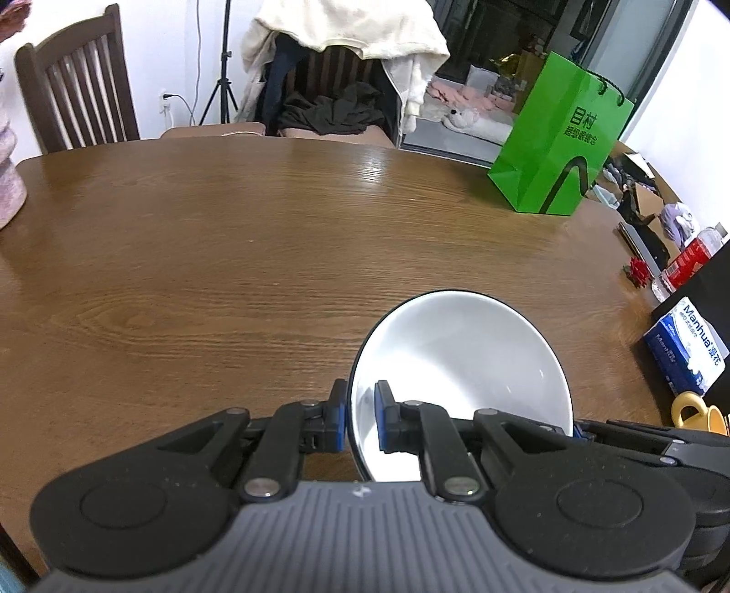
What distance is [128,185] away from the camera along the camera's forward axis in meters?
0.37

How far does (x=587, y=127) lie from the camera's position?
1.284ft

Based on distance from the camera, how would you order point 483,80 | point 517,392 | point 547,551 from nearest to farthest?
1. point 547,551
2. point 517,392
3. point 483,80

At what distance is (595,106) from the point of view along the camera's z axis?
14.12 inches

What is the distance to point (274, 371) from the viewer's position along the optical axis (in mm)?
284

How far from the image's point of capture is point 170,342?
27.3cm

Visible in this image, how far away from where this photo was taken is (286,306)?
322mm

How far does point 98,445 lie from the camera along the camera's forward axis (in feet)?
0.67

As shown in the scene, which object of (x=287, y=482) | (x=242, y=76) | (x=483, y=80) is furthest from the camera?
(x=483, y=80)

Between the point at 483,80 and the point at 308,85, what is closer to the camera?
the point at 308,85

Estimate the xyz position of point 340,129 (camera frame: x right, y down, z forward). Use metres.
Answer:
(-0.072, -0.568, 1.003)

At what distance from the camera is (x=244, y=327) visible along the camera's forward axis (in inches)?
11.82

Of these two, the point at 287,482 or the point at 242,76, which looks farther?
the point at 242,76

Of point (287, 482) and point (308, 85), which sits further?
point (308, 85)

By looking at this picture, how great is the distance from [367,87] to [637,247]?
3.225 feet

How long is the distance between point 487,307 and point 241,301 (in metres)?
0.23

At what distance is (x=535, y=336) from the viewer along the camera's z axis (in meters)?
0.17

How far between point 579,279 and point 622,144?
238.4cm

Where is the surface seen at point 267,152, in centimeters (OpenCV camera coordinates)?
(-14.3, -22.9, 46.2)

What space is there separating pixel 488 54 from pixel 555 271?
11.884 feet

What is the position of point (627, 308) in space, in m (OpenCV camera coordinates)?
(0.453, 0.005, 0.458)

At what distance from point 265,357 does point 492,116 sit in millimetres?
3192

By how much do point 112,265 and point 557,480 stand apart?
1.330 feet
